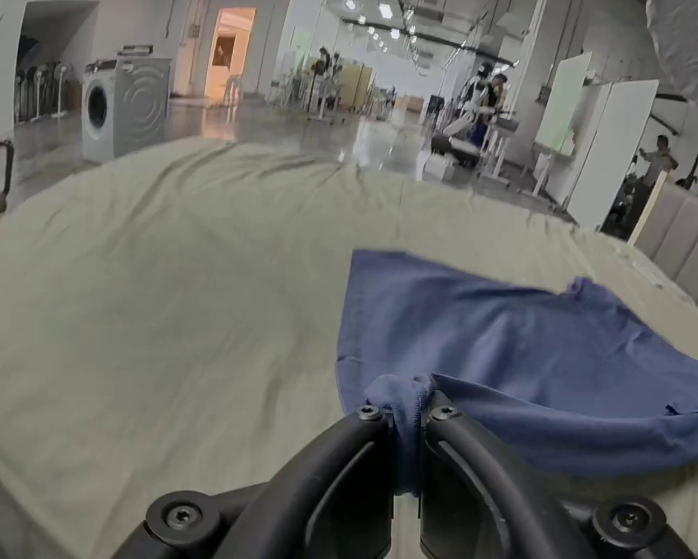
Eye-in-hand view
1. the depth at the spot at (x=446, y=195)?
90.8 centimeters
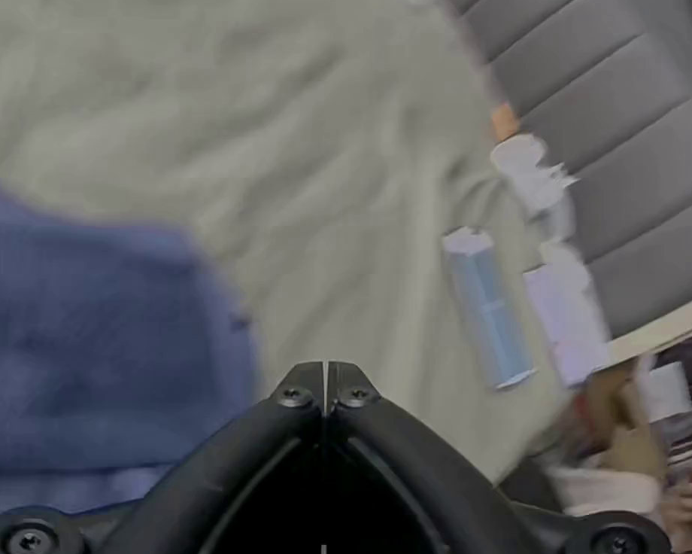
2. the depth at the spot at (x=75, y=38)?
16.4 centimeters
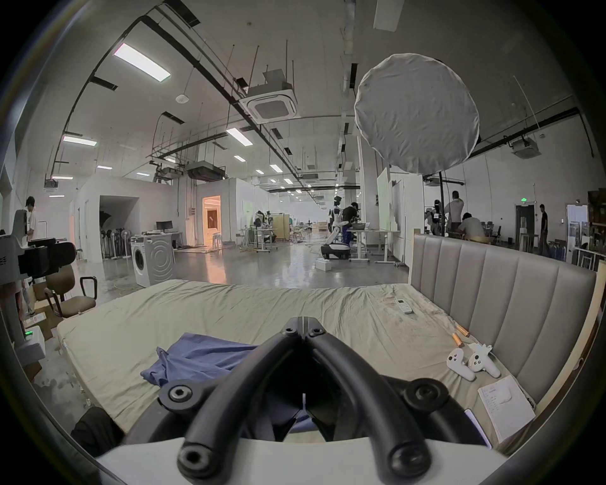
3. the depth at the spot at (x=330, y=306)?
89.6 centimeters
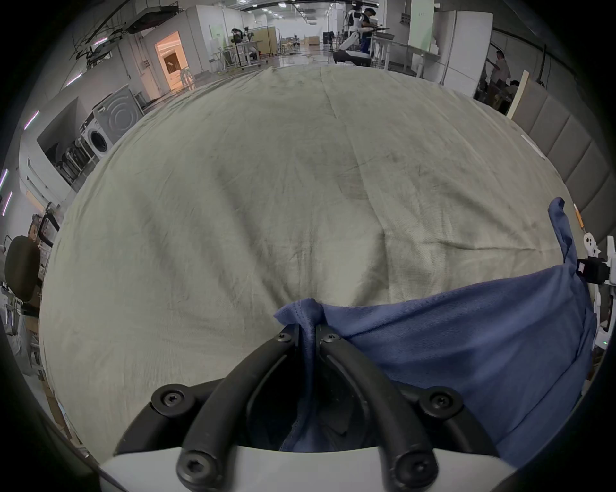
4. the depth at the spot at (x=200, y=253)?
12.3 centimeters
